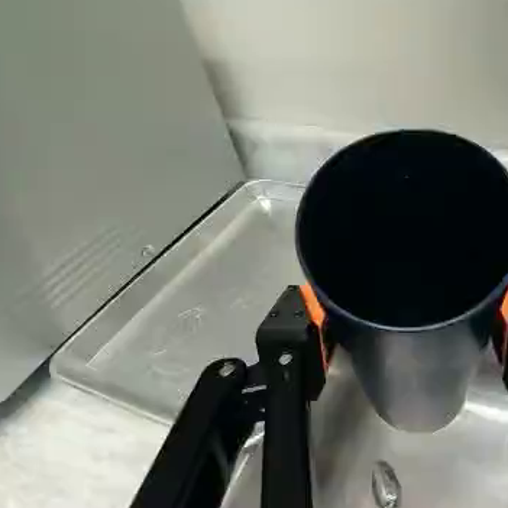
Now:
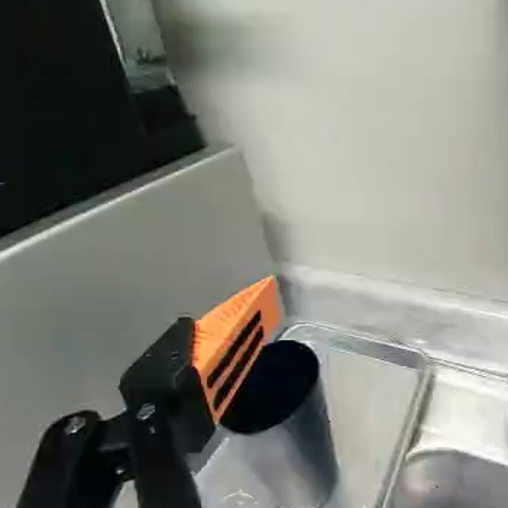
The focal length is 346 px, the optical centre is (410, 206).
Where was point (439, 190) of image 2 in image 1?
[391, 5]
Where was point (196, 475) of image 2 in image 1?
[150, 301]
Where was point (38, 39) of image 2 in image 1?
out of view
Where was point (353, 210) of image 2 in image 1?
[301, 43]
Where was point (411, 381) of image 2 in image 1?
hidden
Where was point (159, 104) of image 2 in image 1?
out of view
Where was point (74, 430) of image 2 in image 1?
on the gripper
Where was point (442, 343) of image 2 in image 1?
hidden
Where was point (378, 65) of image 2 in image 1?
out of view
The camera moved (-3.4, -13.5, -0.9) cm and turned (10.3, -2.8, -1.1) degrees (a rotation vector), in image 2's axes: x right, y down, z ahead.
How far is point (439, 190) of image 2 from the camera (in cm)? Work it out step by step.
Same point in image 1: (391, 5)
Lens distortion: small
Without the rotation = (391, 5) rotated by (-10.3, 2.8, 1.1) degrees = (412, 81)
Shift in y = 81 - 190 = -109 px
Pixels from centre = 81 - 206 = -125 px
Depth = (focal length * move down - pixels from centre * move ahead) / shift = (346 * (-13.5) - (-125) * (-0.9)) / (-109) = (-4671 - 112.5) / (-109) = -4783.5 / (-109) = 43.9 cm
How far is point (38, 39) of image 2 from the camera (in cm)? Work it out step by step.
Same point in image 1: out of view, so can't triangulate
Depth by eye ≈ 25.0 cm
